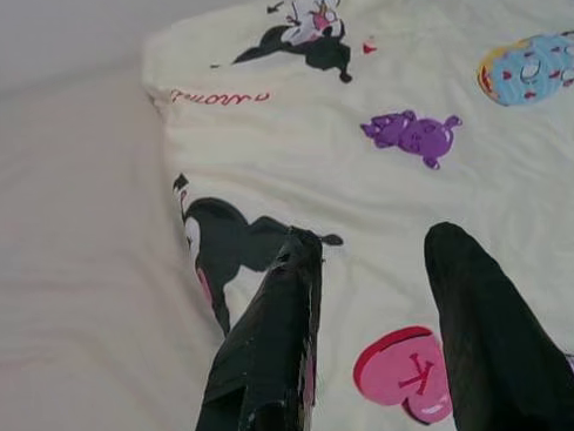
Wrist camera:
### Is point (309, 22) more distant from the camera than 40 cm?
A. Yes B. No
A

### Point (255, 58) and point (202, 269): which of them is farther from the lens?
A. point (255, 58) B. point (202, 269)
A

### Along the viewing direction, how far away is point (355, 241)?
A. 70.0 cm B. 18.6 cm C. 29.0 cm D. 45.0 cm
D

